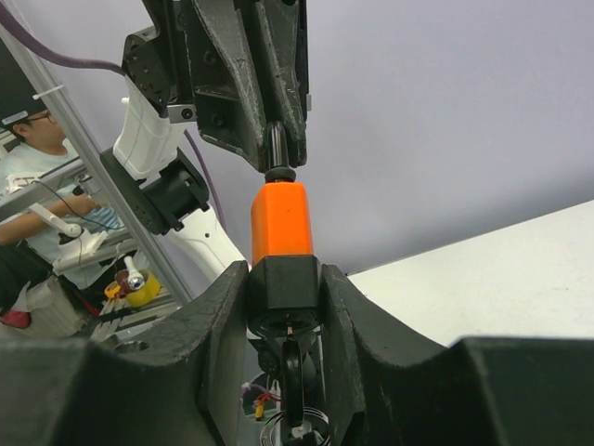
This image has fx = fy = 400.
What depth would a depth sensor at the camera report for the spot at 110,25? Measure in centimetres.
Roughly 63.2 centimeters
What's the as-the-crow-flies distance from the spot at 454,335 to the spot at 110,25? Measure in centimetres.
Roughly 73.2 centimeters
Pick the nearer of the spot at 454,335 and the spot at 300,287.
The spot at 300,287
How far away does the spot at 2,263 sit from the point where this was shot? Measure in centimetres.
Roughly 219.8 centimeters
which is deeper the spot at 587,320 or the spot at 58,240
The spot at 58,240
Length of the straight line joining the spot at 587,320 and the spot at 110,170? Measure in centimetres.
Roughly 68.7 centimeters
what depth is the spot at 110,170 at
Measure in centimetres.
Roughly 50.6 centimeters
